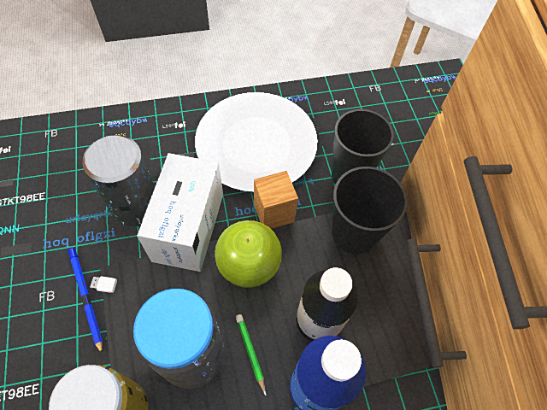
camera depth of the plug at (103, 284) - 56.5 centimetres.
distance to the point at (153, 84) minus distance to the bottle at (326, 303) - 127.7 centimetres.
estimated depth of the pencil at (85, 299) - 55.8 centimetres.
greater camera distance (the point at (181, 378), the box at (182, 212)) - The box at (182, 212).
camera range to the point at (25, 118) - 69.6 centimetres.
